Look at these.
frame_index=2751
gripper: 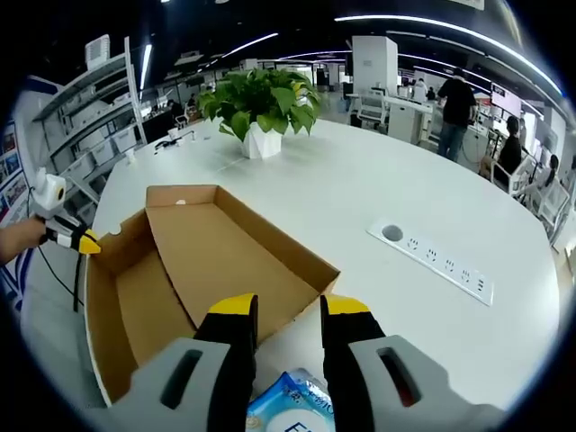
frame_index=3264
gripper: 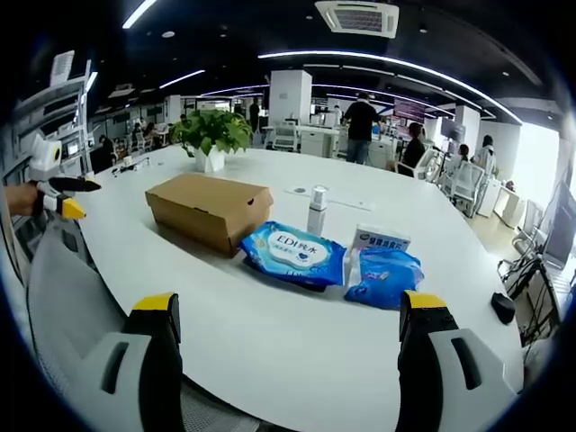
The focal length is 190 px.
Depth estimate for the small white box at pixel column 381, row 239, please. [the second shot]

Roughly 34 centimeters.

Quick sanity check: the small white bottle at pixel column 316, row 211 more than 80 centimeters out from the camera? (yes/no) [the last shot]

No.

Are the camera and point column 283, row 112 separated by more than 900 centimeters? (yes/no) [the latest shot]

No.

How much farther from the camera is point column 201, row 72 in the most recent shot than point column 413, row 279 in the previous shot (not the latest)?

368 centimeters.

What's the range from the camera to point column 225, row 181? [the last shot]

Roughly 45 centimeters.

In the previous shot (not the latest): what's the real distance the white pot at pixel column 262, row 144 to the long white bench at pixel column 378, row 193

Roughly 36 centimeters.

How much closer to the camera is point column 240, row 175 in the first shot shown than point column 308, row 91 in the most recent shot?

463 centimeters.

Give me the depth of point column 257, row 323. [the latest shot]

Roughly 23 centimeters.

